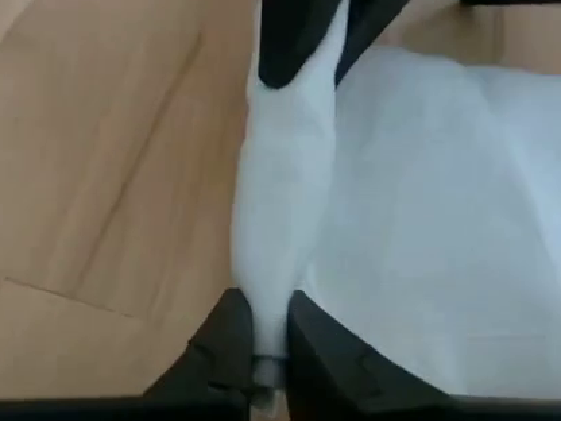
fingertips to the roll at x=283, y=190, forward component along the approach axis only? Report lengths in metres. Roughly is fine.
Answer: 0.02 m.
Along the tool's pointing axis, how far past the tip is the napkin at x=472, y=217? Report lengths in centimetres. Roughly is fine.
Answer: 3 cm.
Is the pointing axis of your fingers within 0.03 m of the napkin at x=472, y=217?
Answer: No.
